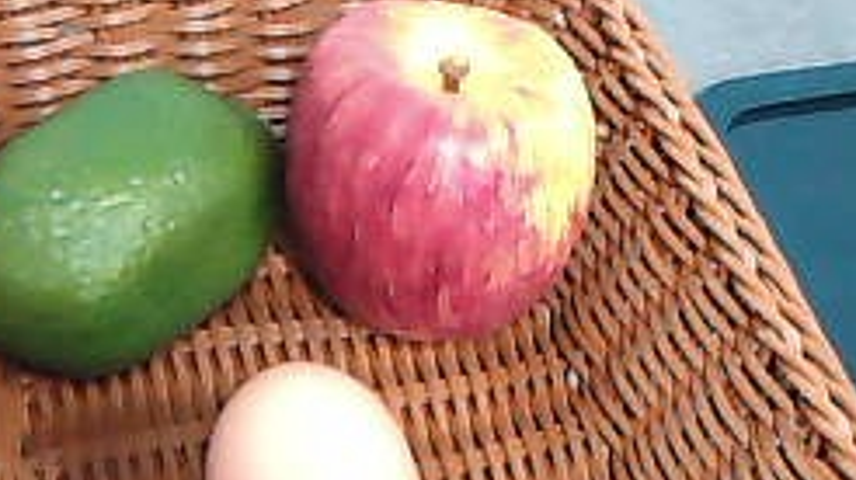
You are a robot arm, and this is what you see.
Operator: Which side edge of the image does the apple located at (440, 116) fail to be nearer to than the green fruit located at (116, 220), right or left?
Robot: Left.
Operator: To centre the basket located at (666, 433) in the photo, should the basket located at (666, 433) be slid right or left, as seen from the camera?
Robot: Left.
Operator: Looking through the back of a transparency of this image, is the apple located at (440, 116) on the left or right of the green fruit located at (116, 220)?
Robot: Left.
